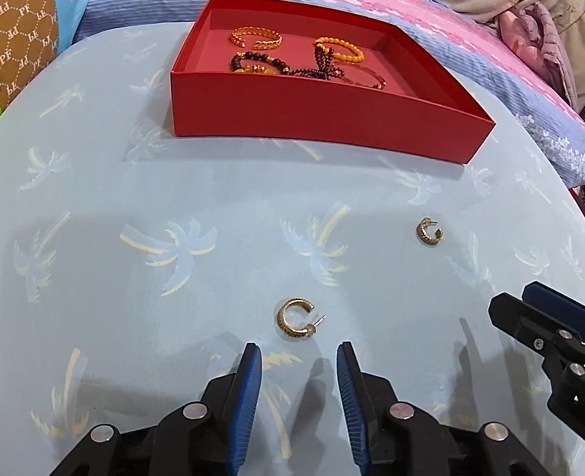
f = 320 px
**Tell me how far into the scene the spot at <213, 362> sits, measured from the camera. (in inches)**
4.9 inches

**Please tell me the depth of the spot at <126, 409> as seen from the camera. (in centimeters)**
10.4 centimeters

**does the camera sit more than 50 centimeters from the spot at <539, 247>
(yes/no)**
no

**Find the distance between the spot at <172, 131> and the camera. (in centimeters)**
20.2 centimeters

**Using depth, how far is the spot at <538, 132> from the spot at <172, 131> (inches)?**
27.3 inches

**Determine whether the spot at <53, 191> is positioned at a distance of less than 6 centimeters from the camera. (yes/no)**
no

